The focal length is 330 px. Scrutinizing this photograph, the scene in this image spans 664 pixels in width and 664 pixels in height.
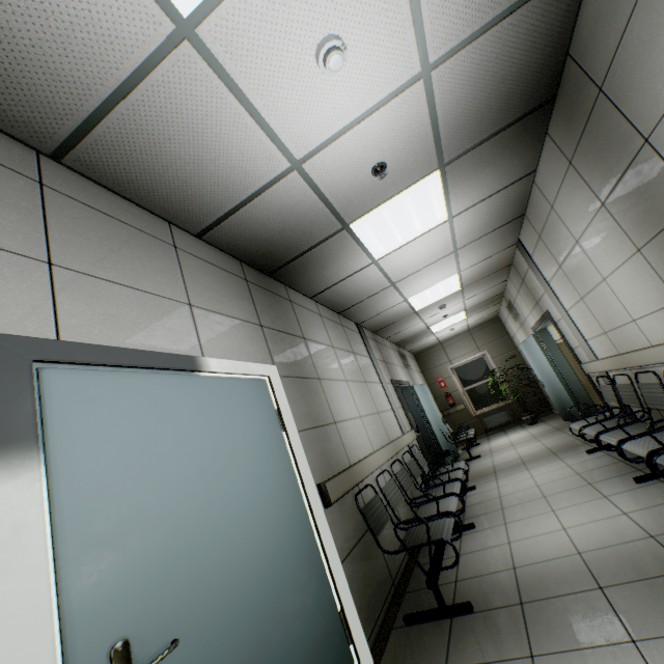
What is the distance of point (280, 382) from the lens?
278cm

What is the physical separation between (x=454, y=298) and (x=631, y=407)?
345cm

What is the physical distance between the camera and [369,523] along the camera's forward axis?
113 inches

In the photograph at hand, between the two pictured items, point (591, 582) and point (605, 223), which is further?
point (605, 223)

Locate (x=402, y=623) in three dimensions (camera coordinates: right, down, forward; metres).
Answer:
(0.55, 2.27, 2.59)

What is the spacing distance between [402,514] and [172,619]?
3.15m

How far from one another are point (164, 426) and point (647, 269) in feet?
12.1

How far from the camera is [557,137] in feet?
9.80

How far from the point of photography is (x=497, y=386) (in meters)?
10.6

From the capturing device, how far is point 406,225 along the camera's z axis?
145 inches

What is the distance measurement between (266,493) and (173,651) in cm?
85

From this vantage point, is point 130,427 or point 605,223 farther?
point 605,223

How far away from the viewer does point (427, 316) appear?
768 centimetres

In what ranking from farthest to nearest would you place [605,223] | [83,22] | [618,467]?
[618,467] > [605,223] > [83,22]

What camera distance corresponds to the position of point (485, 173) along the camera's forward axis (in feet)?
10.9

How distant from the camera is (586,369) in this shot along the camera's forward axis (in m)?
5.15

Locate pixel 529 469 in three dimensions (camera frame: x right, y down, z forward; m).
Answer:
(3.12, 2.17, 5.24)

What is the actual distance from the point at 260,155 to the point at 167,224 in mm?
862

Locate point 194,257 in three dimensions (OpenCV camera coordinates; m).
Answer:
(-1.06, -0.57, 2.55)

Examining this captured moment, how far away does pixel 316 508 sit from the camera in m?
2.41

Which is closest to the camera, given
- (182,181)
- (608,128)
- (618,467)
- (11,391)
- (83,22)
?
(11,391)

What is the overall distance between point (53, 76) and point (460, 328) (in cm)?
1041

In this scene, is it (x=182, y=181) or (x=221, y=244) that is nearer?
(x=182, y=181)
